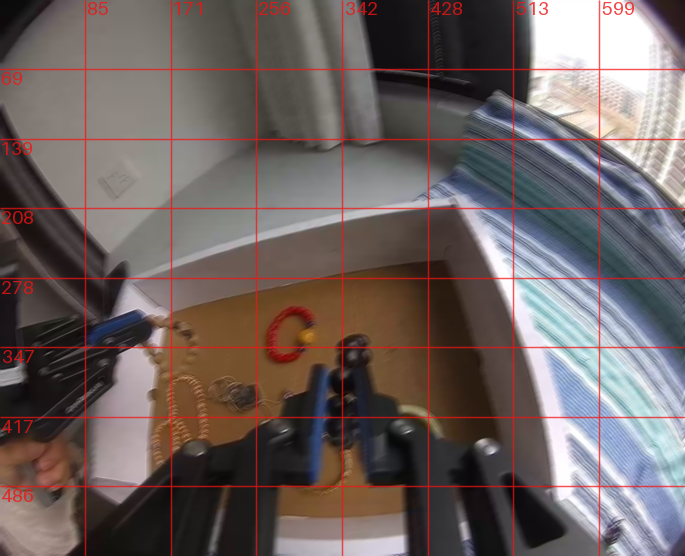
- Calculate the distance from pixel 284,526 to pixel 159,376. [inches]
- 10.8 in
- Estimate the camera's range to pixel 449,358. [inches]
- 10.7 in
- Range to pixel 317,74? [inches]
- 17.8 in
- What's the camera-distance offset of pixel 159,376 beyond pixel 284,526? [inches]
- 5.2 in
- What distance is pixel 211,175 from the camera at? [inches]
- 26.7 in
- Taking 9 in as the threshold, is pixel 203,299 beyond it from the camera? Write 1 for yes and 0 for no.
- 1
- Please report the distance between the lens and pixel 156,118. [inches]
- 20.0 in
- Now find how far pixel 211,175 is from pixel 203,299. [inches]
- 18.6 in
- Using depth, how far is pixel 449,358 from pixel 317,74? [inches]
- 22.2 in
